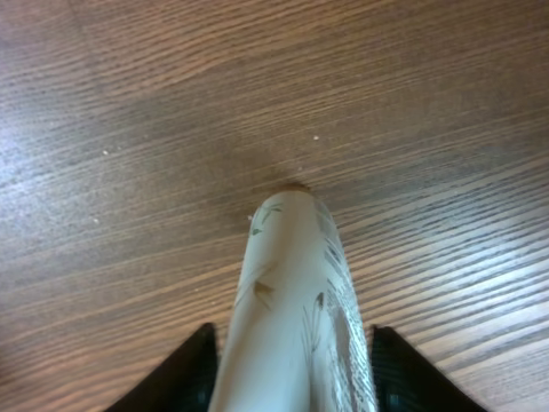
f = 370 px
Camera-to-spot at column 9, row 385 range?
Options: 11.0 inches | 5.5 inches
-> 11.0 inches
What is the distance between the camera and the spot at column 488, row 124?
Options: 9.1 inches | 19.2 inches
-> 9.1 inches
Which is nearer to the camera, would you say: the spot at column 493, row 298 or the spot at column 456, row 32?
Options: the spot at column 493, row 298 | the spot at column 456, row 32
-> the spot at column 456, row 32
the depth at the spot at column 487, row 321?
Options: 6.2 inches | 10.4 inches
-> 10.4 inches
